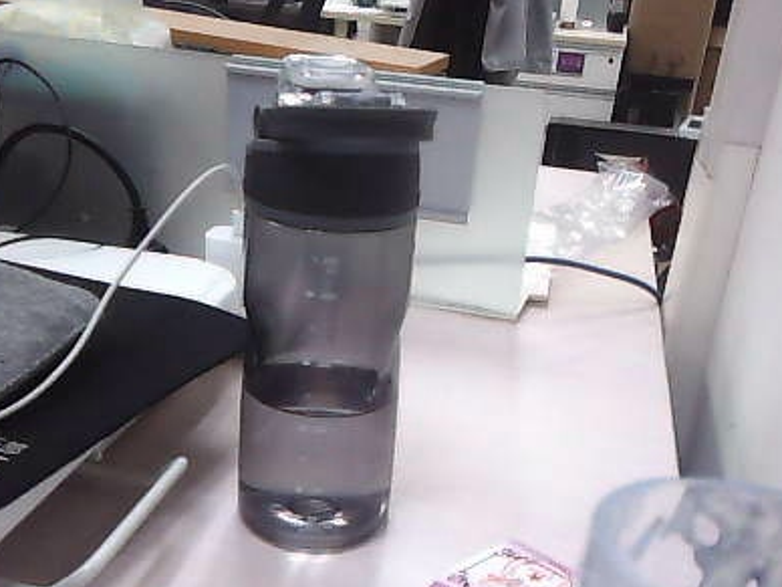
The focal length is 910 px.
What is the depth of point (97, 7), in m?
0.708
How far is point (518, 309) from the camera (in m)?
0.678
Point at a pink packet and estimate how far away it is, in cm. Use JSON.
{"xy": [502, 579], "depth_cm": 38.0}
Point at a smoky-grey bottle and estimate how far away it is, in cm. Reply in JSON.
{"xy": [325, 329], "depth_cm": 36.2}
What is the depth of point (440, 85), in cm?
62.7
